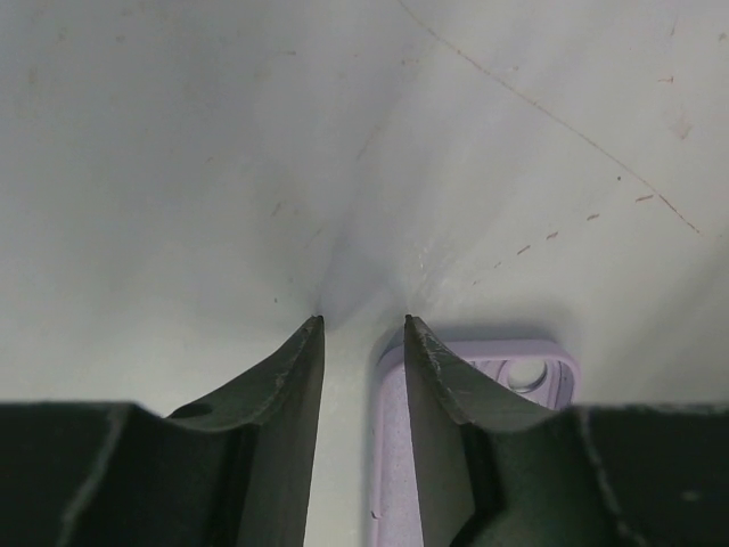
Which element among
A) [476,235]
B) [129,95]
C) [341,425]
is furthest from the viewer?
[341,425]

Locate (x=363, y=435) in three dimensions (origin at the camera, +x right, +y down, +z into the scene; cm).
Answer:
(-0.1, 6.4, 17.0)

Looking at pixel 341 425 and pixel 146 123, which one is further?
pixel 341 425

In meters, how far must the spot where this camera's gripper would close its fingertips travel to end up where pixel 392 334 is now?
0.014

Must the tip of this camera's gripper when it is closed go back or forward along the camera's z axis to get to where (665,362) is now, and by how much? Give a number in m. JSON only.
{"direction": "forward", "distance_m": 0.026}

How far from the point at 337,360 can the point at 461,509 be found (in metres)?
0.094

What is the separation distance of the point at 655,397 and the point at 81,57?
0.232m

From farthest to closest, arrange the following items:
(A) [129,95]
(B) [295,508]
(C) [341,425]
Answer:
(C) [341,425] → (A) [129,95] → (B) [295,508]

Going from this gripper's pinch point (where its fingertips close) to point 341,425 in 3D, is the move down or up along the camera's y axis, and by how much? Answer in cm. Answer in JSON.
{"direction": "down", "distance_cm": 4.1}

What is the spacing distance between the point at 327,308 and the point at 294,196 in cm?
3.9

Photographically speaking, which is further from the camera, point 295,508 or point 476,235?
point 476,235

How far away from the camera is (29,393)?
0.146m

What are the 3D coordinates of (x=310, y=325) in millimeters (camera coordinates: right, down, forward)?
(-17, 17, 135)

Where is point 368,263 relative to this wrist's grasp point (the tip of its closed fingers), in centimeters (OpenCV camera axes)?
(0.2, -2.0, -0.4)

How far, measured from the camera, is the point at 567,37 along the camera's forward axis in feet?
0.421

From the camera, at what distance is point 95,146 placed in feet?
0.407

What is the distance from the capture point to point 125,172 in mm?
127

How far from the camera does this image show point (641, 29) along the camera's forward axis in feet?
0.427

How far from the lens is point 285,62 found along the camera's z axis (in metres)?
0.121

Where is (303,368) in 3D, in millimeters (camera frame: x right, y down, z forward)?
(-15, 23, 105)

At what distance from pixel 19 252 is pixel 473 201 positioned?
13.8 cm

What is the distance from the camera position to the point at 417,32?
123mm

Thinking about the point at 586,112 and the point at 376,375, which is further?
the point at 376,375

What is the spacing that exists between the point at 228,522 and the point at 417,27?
12.4cm

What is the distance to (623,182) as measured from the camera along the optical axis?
146mm

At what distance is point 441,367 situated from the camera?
0.324 ft

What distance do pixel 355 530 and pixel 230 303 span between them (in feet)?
0.379
